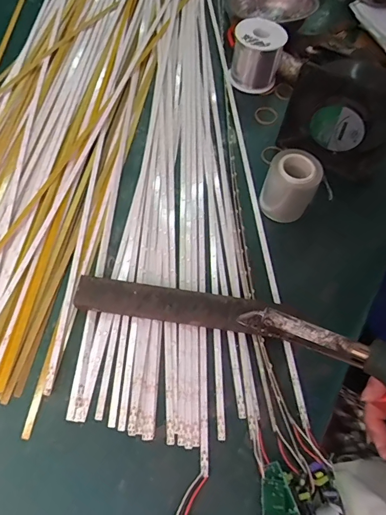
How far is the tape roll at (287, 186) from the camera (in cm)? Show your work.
Edges: (305, 151), (271, 220)
Actual size ≈ 8.3 cm
Size in pixels = √((305 - 271)² + (220 - 151)²) = 77 px
Focal length ≈ 400 px
Distance from the camera = focal length × actual size / size in pixels = 400 × 8.3 / 77 = 43.1 cm
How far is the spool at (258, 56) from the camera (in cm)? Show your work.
Edges: (258, 17), (258, 94)
Actual size ≈ 10.2 cm
Size in pixels = 94 - 17 = 77 px
Distance from the camera = focal length × actual size / size in pixels = 400 × 10.2 / 77 = 53.0 cm
